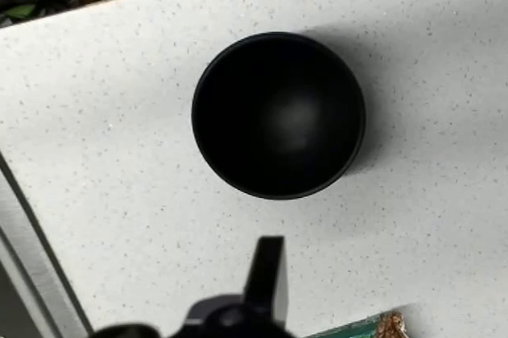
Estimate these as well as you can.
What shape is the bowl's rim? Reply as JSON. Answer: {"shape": "round"}
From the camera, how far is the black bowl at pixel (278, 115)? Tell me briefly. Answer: The camera is 46.9 cm from the black bowl at pixel (278, 115).
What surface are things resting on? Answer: They are on a pale, speckled countertop.
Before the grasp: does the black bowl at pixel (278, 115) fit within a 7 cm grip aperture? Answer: no
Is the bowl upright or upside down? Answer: Upright
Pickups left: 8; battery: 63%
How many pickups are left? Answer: 8 pickups
